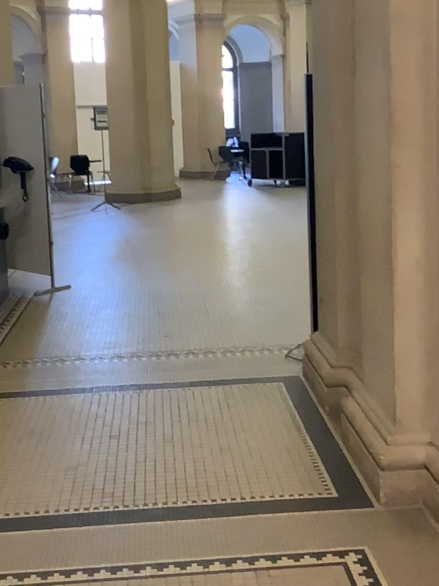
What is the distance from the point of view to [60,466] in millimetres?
4012

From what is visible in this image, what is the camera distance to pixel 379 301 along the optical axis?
12.5 feet

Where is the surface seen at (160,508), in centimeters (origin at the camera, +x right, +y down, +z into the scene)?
(-24, 85, 359)

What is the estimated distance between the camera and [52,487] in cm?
380

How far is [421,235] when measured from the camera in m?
3.39

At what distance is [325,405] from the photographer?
177 inches

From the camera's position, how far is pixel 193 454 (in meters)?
4.12

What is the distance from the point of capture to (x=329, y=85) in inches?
177

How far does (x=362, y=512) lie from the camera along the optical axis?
353 centimetres

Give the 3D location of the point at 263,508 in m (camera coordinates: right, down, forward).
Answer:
(0.17, 0.85, 3.57)

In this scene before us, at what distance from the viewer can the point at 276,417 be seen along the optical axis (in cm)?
457
